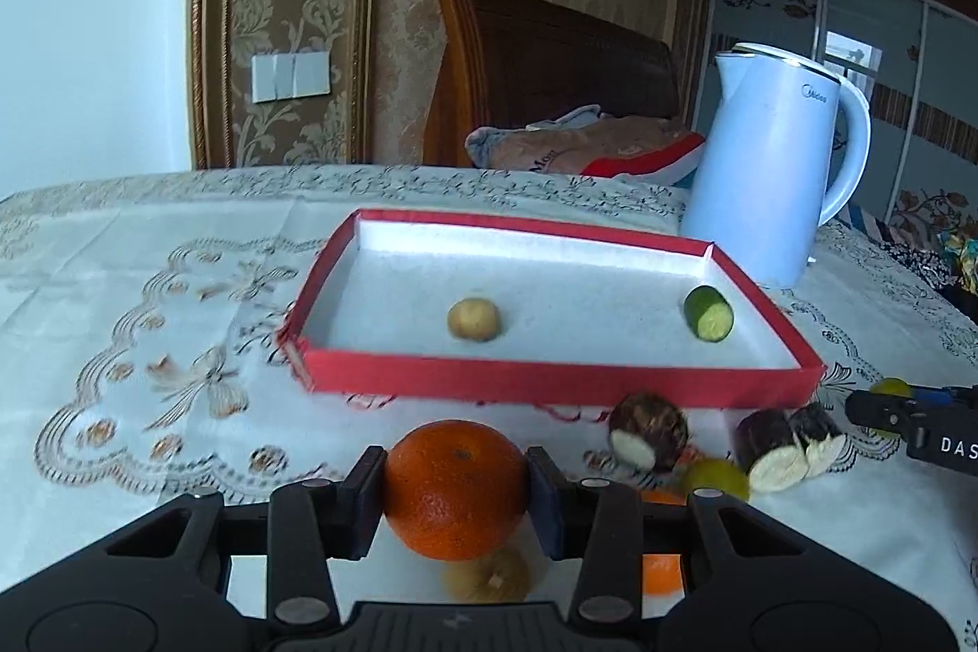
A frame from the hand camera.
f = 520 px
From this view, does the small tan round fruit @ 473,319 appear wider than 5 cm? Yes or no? No.
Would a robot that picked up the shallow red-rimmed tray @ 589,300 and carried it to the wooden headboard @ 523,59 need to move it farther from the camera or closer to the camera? Farther.
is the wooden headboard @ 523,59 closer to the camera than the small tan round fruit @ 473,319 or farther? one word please Farther.
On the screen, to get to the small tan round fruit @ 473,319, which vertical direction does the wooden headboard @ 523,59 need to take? Down.
